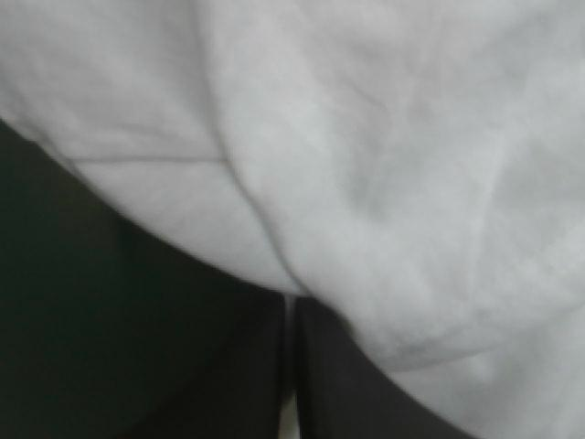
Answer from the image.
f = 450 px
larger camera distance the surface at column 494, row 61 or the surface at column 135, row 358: The surface at column 135, row 358
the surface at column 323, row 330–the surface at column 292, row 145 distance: 0.038 m
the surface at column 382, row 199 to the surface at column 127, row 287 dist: 0.062 m
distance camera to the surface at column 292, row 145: 0.091 m
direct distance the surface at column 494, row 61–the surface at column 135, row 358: 0.105 m
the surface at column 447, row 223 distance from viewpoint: 0.096 m
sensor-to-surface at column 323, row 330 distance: 0.091 m
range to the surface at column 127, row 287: 0.106 m
